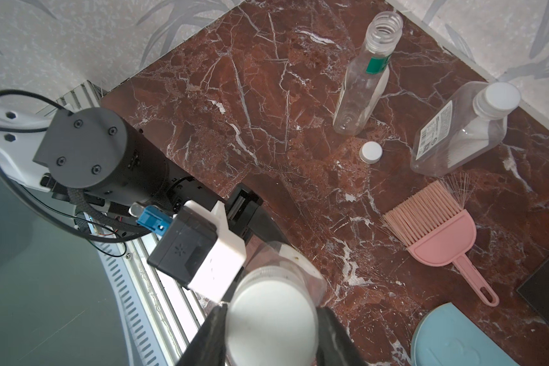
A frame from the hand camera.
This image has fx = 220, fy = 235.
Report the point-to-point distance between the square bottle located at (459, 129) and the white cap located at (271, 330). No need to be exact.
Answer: 361 mm
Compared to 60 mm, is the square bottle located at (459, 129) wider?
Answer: Yes
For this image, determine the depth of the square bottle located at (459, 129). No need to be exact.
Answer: 301 mm
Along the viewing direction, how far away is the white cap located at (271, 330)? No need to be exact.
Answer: 90 mm
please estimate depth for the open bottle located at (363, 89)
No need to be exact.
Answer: 332 mm
